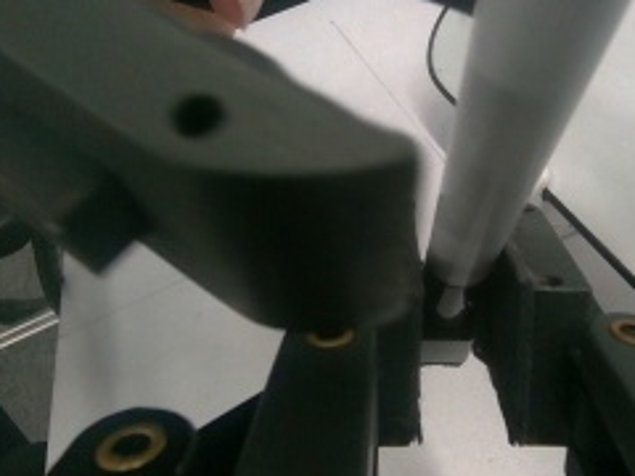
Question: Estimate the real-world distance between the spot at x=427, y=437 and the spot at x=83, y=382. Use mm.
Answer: 152 mm.

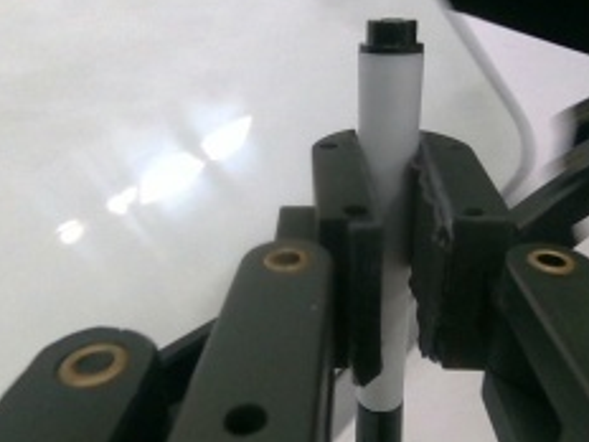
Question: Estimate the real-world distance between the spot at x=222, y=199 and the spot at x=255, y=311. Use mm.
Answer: 158 mm.

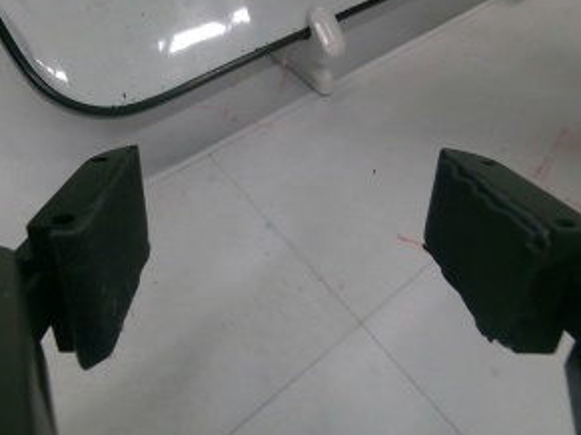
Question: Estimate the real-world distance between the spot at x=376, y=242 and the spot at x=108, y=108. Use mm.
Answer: 112 mm.

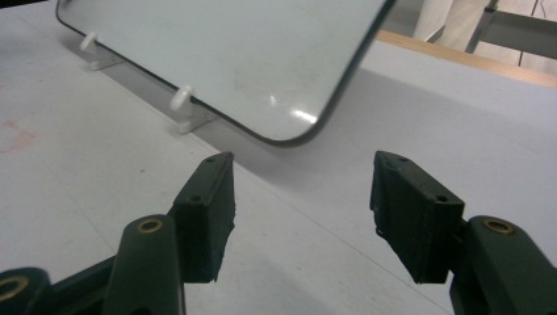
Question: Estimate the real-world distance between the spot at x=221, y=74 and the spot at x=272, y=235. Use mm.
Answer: 127 mm.

